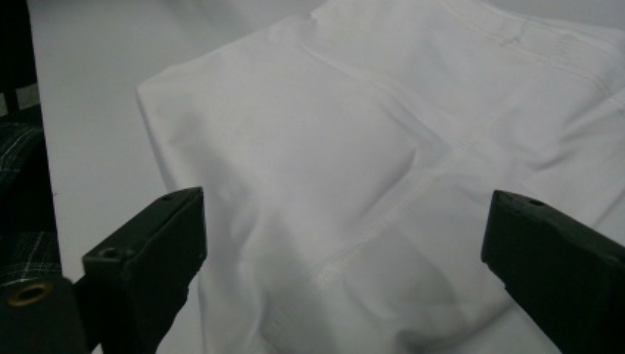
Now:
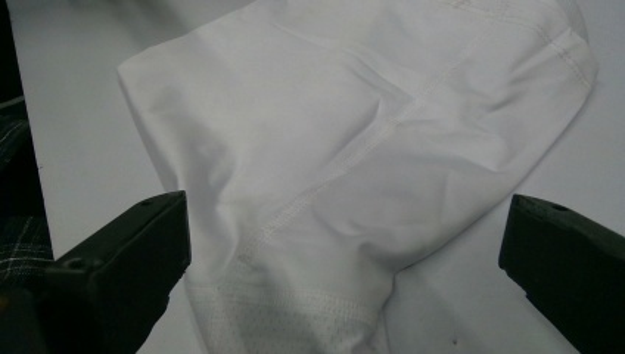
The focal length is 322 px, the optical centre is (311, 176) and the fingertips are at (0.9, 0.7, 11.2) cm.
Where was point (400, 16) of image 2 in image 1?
[439, 50]
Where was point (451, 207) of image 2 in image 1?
[494, 283]
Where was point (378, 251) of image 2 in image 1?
[416, 337]
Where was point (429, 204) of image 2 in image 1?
[470, 278]
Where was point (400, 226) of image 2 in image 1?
[439, 307]
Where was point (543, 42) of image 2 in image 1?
[602, 95]
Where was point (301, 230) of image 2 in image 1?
[332, 306]
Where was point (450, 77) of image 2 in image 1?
[494, 127]
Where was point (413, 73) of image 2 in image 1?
[453, 118]
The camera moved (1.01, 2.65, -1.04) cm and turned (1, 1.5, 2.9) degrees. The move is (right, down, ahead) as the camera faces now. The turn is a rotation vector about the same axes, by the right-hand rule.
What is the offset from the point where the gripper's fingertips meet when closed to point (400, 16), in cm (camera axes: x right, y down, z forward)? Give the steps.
Same point in image 1: (439, 50)
Lens distortion: small
With the camera's turn undone = (439, 50) rotated by (-1, -1.5, -2.9) degrees = (422, 52)
Shift in y = 52 - 16 = 36 px
Pixels from centre = 52 - 176 = -124 px
Depth = (focal length · move down - pixels from centre · move ahead) / shift = (322 · 2.65 - (-124) · (-1.04)) / 36 = (853.3 - 128.96) / 36 = 724.34 / 36 = 20.1 cm
Right of the camera = (x - centre x) · depth / focal length = (400 - 311) · 20.1 / 322 = 5.6 cm
Down from the camera = (y - centre y) · depth / focal length = (16 - 176) · 20.1 / 322 = -10.0 cm
Offset = (right, down, depth) - fingertips = (5.6, -10.0, 20.1) - (0.9, 0.7, 11.2) = (4.7, -10.7, 8.9) cm
Between the fingers? no
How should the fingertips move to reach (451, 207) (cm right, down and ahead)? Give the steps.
Same point in image 1: (494, 283)
Lens distortion: small
With the camera's turn undone = (494, 283) rotated by (-1, -1.5, -2.9) degrees = (489, 279)
Shift in y = 279 - 207 = 72 px
Pixels from centre = 279 - 176 = 103 px
Depth = (focal length · move down - pixels from centre · move ahead) / shift = (322 · 2.65 - 103 · (-1.04)) / 72 = (853.3 - (-107.12)) / 72 = 960.42 / 72 = 13.3 cm
Right of the camera = (x - centre x) · depth / focal length = (451 - 311) · 13.3 / 322 = 5.8 cm
Down from the camera = (y - centre y) · depth / focal length = (207 - 176) · 13.3 / 322 = 1.3 cm
Offset = (right, down, depth) - fingertips = (5.8, 1.3, 13.3) - (0.9, 0.7, 11.2) = (4.9, 0.6, 2.1) cm
Between the fingers? no
